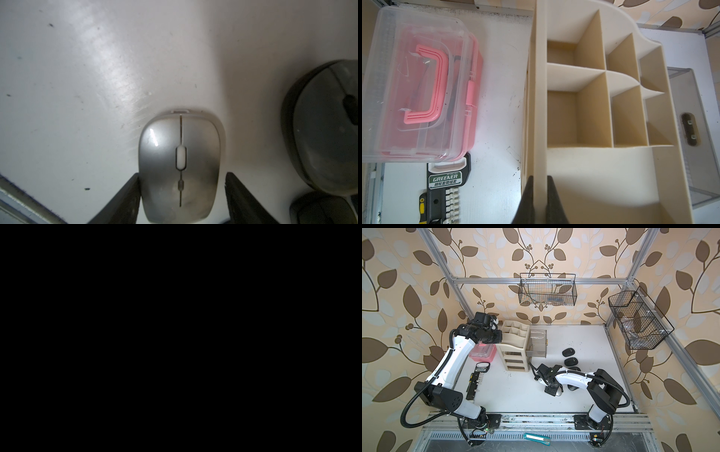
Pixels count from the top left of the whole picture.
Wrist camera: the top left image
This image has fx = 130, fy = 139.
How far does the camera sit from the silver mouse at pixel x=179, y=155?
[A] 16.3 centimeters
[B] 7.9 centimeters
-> [B]
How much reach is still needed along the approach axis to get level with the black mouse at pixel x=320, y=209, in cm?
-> 1.2 centimeters.
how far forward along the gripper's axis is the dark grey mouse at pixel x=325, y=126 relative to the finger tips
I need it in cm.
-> 0.8 centimeters.
